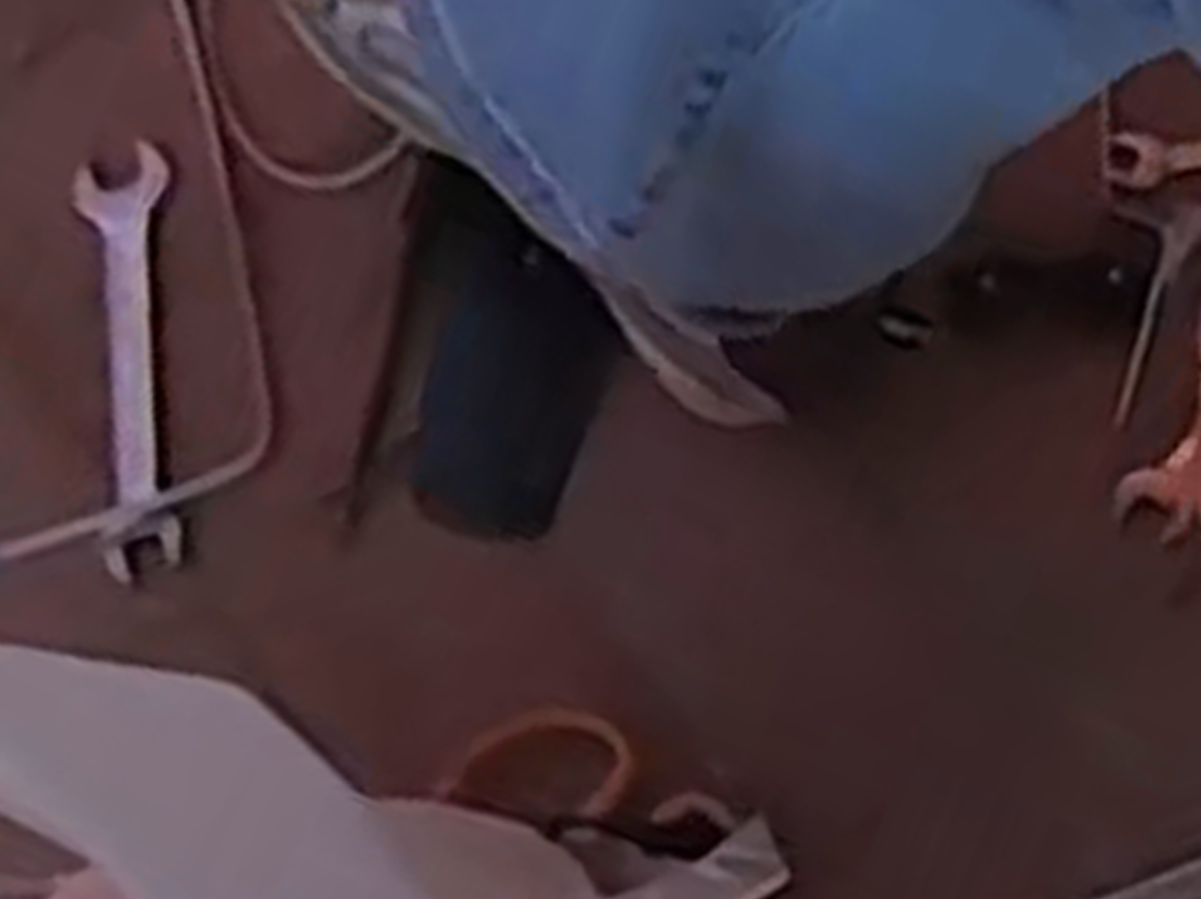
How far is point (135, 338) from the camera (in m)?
0.830
